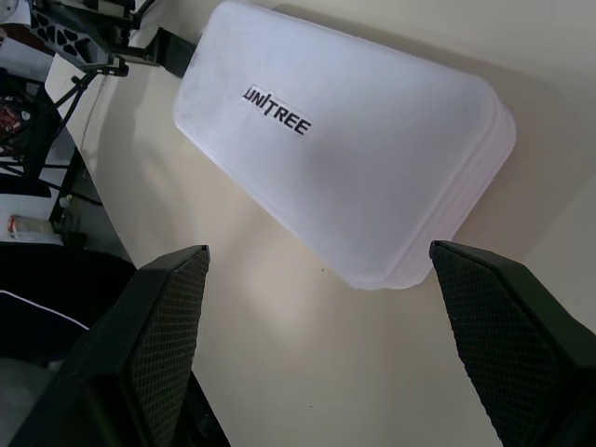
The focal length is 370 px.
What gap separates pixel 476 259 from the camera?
80 mm

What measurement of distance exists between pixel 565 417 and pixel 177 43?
0.317 meters

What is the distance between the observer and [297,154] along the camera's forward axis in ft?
0.551

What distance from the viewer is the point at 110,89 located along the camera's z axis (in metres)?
0.437

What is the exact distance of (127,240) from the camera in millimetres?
371

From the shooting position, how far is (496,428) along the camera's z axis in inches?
2.81

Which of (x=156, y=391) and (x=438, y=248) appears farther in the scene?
(x=438, y=248)

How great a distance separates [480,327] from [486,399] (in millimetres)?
15

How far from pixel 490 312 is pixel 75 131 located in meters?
0.567

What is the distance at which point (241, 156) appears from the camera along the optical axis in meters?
0.194

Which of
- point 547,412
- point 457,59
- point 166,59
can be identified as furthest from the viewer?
point 166,59

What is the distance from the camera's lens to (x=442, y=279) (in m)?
0.097

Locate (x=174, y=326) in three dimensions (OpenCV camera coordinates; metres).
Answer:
(-0.024, 0.020, 0.073)

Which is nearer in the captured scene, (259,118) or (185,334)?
(185,334)

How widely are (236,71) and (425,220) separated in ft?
0.457

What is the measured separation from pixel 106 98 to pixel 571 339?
502mm

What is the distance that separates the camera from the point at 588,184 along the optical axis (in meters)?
0.125

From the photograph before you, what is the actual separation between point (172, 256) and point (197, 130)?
0.506ft

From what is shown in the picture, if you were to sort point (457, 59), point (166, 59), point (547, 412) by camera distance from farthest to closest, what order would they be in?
point (166, 59) > point (457, 59) > point (547, 412)

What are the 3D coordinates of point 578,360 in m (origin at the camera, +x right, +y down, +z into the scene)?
(0.043, 0.021, 0.055)

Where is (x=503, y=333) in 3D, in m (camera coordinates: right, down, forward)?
(0.040, 0.021, 0.069)

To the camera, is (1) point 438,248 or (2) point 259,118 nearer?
(1) point 438,248

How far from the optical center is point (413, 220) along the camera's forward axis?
0.431ft
